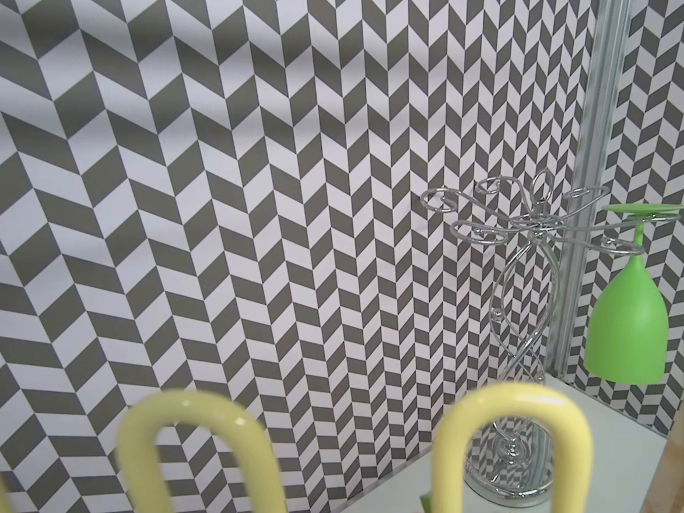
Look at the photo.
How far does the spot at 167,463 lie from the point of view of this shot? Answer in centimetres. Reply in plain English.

Seen from the camera, the spot at 167,463 lies at a depth of 35.5 centimetres.

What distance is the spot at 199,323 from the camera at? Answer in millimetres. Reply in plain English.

In this image, the depth of the spot at 199,323 is roughly 344 millimetres.

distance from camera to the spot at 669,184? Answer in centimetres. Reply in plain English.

The spot at 669,184 has a depth from the camera of 47.8 centimetres.

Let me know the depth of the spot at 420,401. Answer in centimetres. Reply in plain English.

The spot at 420,401 lies at roughly 50.5 centimetres from the camera.

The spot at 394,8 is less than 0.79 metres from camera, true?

Yes

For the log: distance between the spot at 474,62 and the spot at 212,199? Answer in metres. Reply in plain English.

The straight-line distance between the spot at 474,62 and the spot at 212,199 is 0.291 metres.

